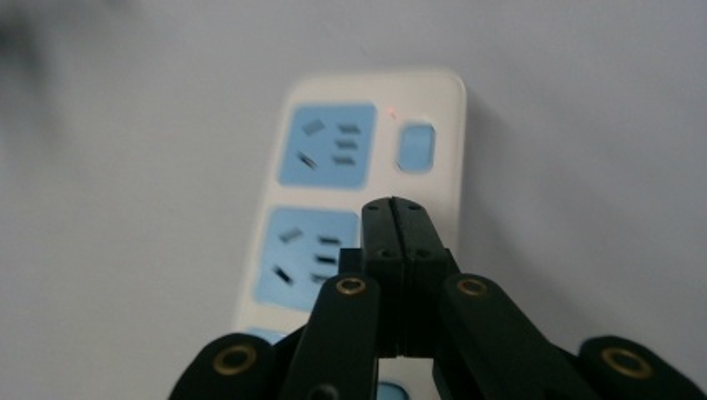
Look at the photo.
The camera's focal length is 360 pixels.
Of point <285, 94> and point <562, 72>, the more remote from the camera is point <285, 94>.
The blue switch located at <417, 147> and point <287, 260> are 0.059m apart.
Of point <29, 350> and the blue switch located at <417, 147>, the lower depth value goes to the blue switch located at <417, 147>.
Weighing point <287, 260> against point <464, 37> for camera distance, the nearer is point <287, 260>.
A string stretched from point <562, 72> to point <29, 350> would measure 0.282m.
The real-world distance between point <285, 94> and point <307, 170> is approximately 0.072m.
